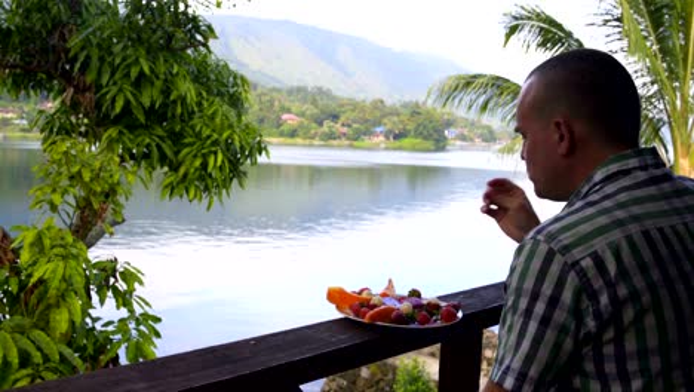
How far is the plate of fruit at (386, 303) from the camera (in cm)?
121.0
